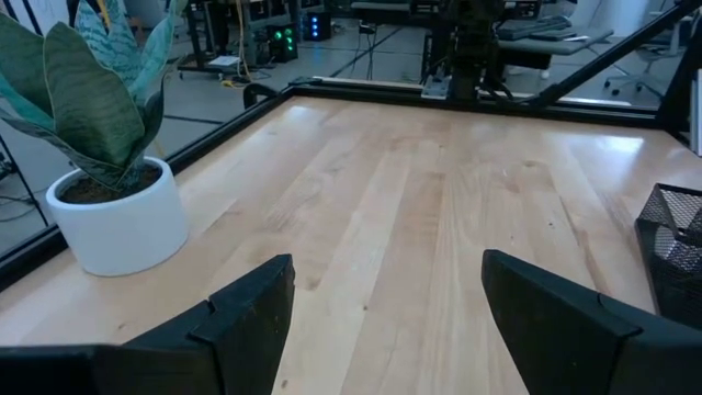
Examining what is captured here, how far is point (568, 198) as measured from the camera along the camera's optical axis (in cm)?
43.3

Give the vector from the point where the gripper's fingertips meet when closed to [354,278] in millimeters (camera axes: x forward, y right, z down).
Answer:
(204, -9, 49)

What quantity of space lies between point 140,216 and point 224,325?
0.939 feet

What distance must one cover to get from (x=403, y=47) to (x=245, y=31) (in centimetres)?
203.6

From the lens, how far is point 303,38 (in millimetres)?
5824

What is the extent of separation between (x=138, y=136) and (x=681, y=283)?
0.462 m

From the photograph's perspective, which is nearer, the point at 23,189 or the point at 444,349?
the point at 444,349

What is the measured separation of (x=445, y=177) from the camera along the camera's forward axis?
0.474 metres

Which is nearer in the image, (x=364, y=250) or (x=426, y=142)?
(x=364, y=250)

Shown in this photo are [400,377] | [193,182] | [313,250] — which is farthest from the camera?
[193,182]

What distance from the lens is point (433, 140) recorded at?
0.580 m

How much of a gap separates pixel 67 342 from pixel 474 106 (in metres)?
0.693

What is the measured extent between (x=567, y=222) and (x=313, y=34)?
6158 mm

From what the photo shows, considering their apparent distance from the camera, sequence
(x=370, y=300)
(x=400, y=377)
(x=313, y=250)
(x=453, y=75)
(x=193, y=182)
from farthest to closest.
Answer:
(x=453, y=75)
(x=193, y=182)
(x=313, y=250)
(x=370, y=300)
(x=400, y=377)

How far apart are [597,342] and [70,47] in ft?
0.880

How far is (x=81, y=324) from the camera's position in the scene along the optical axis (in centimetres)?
26.7

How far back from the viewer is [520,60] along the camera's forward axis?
104.0 cm

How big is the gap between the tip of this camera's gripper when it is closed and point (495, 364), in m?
0.186

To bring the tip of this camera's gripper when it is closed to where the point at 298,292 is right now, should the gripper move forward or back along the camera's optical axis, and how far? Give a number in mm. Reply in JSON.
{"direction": "forward", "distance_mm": 189}

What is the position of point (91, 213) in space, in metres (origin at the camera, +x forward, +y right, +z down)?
(0.279, -0.208, 0.010)

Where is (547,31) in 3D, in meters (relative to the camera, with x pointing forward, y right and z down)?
(1.116, 0.616, -0.539)

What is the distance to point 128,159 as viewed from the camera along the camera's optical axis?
0.972ft

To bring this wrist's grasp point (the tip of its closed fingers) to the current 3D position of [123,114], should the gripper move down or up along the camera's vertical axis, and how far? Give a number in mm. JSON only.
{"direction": "up", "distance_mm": 82}

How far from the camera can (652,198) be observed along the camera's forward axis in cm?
36.3

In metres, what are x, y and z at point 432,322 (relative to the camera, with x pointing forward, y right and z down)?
(0.274, 0.061, 0.094)

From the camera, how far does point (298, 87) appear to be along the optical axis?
78.4cm

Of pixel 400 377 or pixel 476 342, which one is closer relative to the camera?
pixel 400 377
